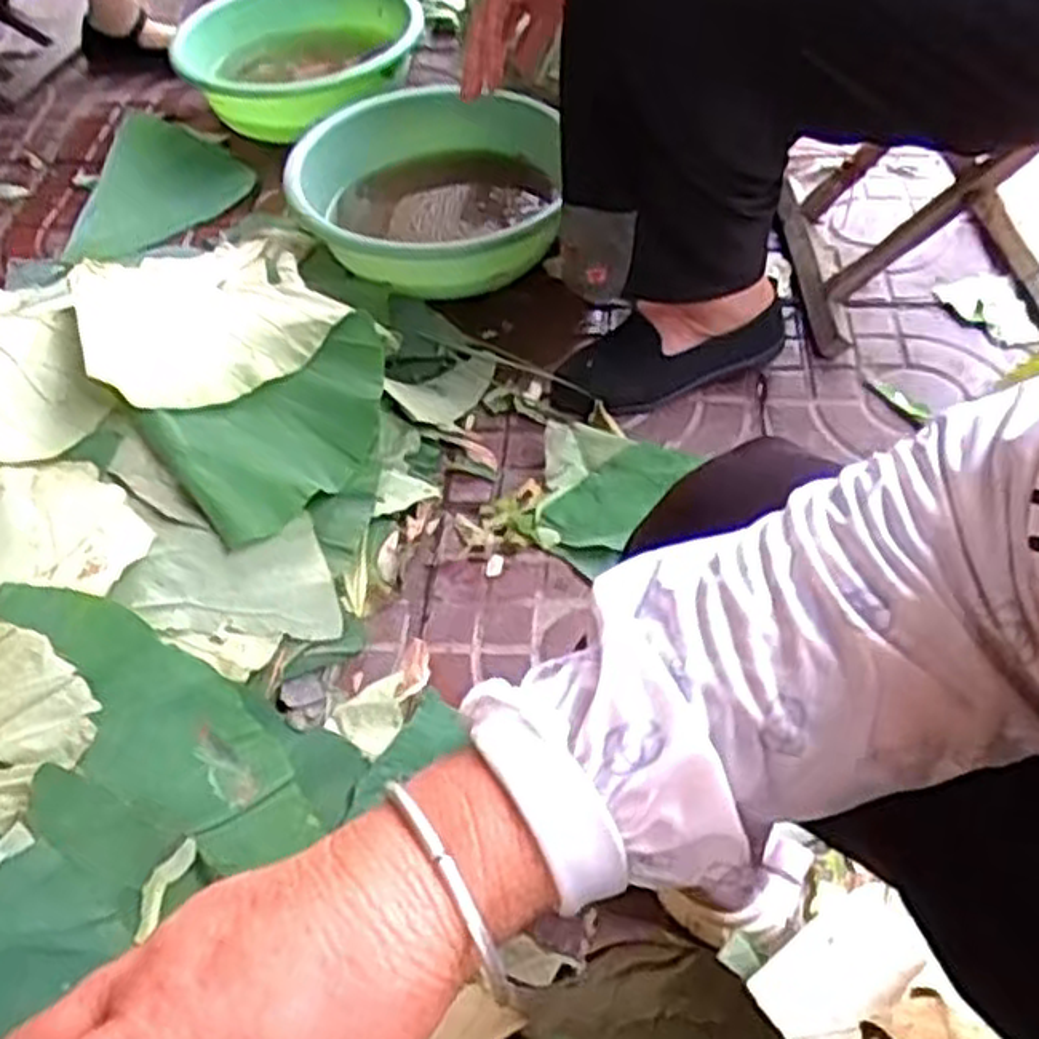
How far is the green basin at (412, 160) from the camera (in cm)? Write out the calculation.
Edges: (282, 188), (560, 188)
Real size: about 32.3 cm
Apparent size = 560 - 282 = 278 px
Focal length: about 1040 px
Distance from the camera = focal length * real size / apparent size = 1040 * 32.3 / 278 = 120.8 cm
